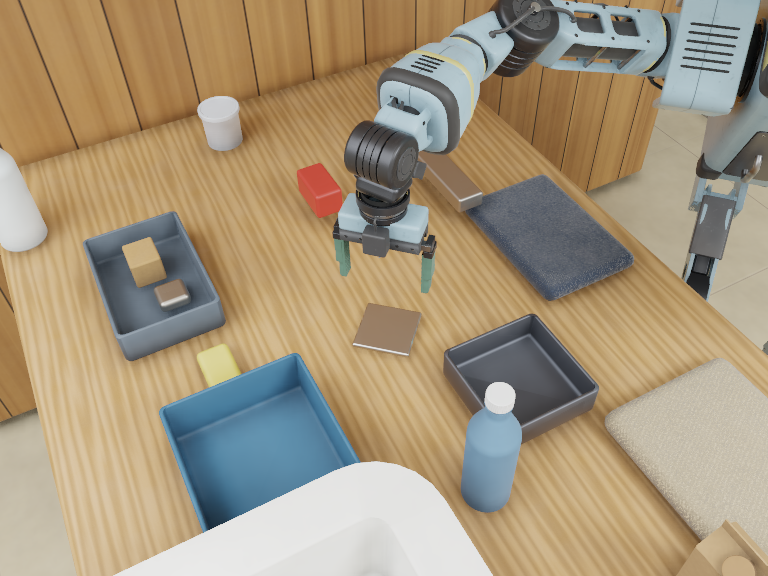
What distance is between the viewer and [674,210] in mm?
2396

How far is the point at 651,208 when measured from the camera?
2.40m

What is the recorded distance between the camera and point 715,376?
103.0 centimetres

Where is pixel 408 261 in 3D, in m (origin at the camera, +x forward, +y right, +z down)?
(1.249, 0.042, -0.045)

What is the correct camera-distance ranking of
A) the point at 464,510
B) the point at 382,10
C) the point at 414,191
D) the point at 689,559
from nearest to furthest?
the point at 689,559 → the point at 464,510 → the point at 414,191 → the point at 382,10

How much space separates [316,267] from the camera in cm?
124.4

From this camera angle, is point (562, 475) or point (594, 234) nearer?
point (562, 475)

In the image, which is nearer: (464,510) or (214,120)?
(464,510)

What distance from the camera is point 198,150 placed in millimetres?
1477

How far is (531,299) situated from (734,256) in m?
1.35

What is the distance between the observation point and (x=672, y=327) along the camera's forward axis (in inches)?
44.76

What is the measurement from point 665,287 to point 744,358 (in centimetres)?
16.6

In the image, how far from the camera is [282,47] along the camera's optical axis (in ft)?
5.10

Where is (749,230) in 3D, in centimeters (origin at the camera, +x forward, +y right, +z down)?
(232.3, 115.2, -18.1)

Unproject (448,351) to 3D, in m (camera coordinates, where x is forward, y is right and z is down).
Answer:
(1.052, 0.092, 0.091)

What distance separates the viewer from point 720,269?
2.21 metres

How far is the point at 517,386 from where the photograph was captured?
1.06 metres

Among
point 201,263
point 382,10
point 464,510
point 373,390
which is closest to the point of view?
point 464,510

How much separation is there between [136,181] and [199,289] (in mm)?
339

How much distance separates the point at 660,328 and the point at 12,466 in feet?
5.08

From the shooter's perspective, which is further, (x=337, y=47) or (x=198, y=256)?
(x=337, y=47)

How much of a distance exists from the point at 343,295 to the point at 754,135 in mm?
716

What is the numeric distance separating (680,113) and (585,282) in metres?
1.89
